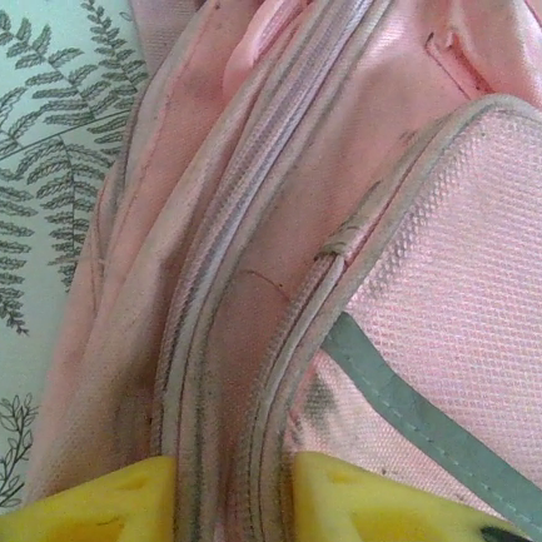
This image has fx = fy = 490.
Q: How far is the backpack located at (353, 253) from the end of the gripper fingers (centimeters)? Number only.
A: 5.5
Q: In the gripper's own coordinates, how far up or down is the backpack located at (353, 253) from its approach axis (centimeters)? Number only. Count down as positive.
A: -3.3
